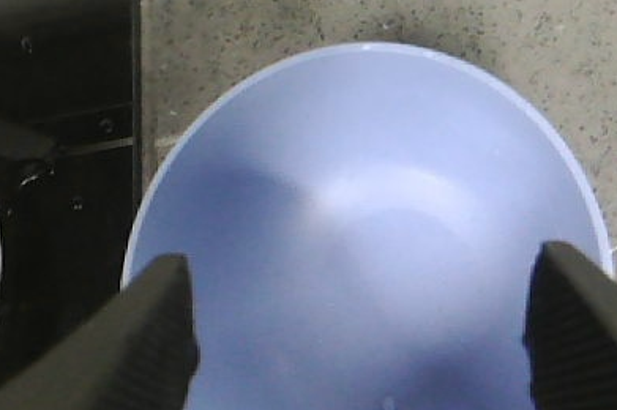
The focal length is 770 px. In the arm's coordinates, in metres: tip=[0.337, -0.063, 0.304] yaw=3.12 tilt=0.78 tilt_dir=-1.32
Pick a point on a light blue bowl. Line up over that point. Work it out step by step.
Light blue bowl: pixel (360, 207)
Spot straight below the gripper: (494, 359)
Error right in the image ≈ -0.047 m
Error up in the image ≈ 0.058 m
Image right, in the arm's axes = (cos(yaw), sin(yaw)) = (cos(3.12), sin(3.12)) = (-1.000, 0.022)
Image up, in the arm's axes = (-sin(yaw), cos(yaw)) = (-0.022, -1.000)
Move = error right * image right + error up * image up = -0.047 * (-1.000, 0.022) + 0.058 * (-0.022, -1.000) = (0.046, -0.059) m
Target = tip + move = (0.337, -0.063) + (0.046, -0.059) = (0.383, -0.122) m
Length of the move = sqrt(0.046^2 + (-0.059)^2) = 0.075 m
Lined up to begin with (within 0.02 m)? 0.075 >= 0.02, so no
